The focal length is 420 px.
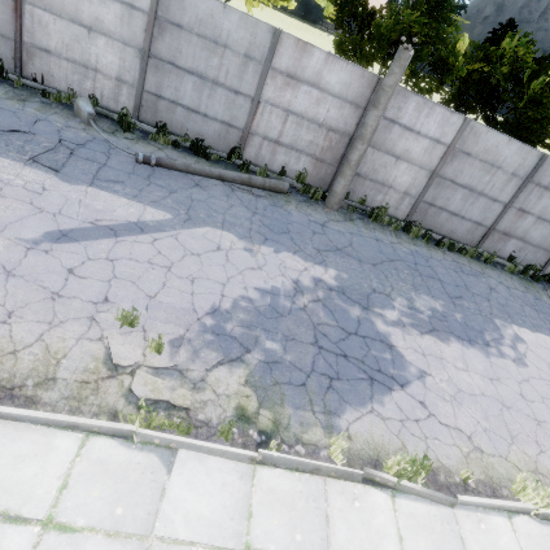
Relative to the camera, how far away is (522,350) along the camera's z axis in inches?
386

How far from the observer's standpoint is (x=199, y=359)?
639 cm

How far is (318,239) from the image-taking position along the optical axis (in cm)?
1064

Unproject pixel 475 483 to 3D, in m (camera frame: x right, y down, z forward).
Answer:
(3.16, 3.25, 6.24)

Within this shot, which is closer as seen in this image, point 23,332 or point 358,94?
point 23,332

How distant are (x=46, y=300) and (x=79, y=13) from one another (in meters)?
8.34

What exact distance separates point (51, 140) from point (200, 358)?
6.53 meters

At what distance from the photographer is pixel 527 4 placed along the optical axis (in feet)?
212

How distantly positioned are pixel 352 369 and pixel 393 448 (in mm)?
1515

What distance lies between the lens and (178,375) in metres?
6.08

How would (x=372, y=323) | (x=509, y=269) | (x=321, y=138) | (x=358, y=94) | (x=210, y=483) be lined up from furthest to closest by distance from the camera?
(x=509, y=269) → (x=321, y=138) → (x=358, y=94) → (x=372, y=323) → (x=210, y=483)

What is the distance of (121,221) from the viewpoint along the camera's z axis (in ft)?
27.7

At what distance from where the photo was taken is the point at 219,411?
230 inches

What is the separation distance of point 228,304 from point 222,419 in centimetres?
234

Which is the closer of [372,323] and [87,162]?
[372,323]

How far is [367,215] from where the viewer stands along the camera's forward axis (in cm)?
1299

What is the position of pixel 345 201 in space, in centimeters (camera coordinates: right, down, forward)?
(230, -234, 1298)

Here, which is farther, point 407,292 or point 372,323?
point 407,292

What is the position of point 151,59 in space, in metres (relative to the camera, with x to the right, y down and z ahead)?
(-3.21, -5.74, 11.34)

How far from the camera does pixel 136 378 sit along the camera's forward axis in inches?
228

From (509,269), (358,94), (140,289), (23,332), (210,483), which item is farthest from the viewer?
(509,269)

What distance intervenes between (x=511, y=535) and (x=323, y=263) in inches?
242

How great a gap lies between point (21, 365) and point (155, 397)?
1.63 metres
